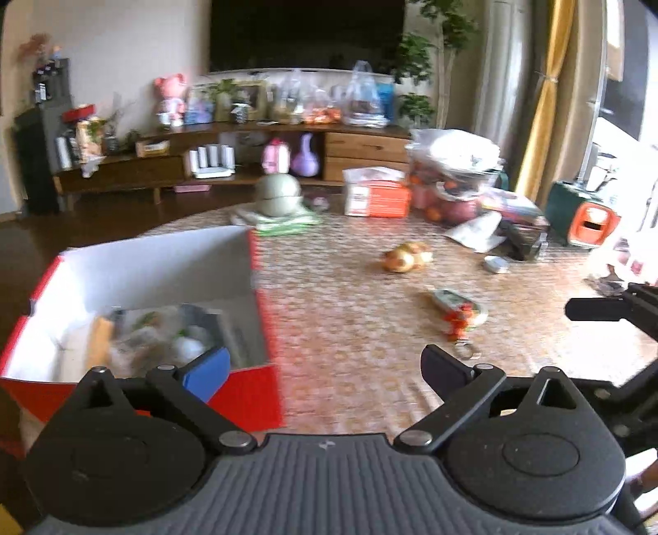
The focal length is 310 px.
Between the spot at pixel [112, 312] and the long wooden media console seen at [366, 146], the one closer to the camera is the spot at pixel [112, 312].
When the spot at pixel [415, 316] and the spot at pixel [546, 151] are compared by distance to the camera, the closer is the spot at pixel [415, 316].
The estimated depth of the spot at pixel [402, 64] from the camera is one hundred forty centimetres.
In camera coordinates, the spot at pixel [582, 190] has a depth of fifty-seven centimetres.
